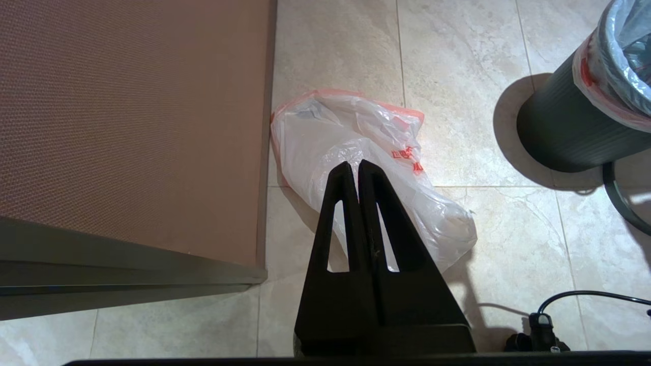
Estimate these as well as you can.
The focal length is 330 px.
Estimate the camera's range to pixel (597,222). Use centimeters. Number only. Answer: 68
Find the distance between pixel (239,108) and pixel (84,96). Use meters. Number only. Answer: 0.32
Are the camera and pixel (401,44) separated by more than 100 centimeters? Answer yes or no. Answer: no
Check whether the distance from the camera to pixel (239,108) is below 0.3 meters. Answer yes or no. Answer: no
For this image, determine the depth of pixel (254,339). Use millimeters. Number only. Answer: 616
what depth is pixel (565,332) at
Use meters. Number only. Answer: 0.62
